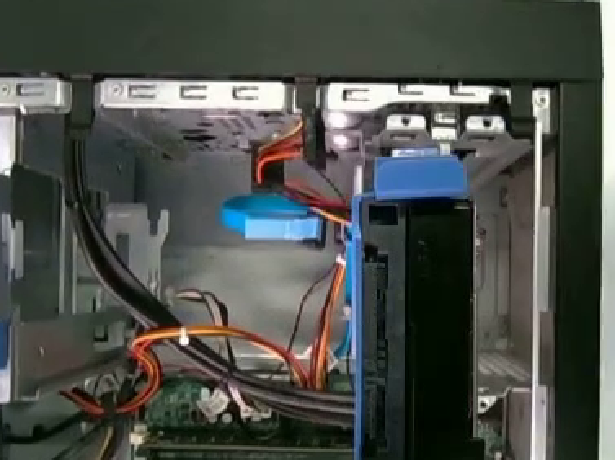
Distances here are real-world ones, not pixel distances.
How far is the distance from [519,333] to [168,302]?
0.714 feet

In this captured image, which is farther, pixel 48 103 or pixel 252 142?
pixel 252 142

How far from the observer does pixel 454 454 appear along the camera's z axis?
0.123 m

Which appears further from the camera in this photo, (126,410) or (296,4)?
(126,410)

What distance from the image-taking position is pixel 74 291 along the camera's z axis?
0.349 m

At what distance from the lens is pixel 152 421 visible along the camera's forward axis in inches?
16.74

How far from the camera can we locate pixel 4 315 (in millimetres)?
275

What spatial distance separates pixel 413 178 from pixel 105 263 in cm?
23.4

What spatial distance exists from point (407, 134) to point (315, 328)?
186 millimetres

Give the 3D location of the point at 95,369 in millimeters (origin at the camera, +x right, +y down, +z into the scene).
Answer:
(-116, 77, 364)

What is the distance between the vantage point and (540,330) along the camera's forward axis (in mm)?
263

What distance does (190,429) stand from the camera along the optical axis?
1.369 ft

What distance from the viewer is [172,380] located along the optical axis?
1.407 feet

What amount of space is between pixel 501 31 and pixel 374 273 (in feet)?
0.590

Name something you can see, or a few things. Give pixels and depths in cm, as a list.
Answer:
- held disk (413, 408): 12.4 cm

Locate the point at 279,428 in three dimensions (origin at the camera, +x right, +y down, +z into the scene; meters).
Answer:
(-0.017, 0.124, 0.400)

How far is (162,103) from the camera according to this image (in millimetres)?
282

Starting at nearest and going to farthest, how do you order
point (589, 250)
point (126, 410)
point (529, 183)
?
point (589, 250)
point (529, 183)
point (126, 410)
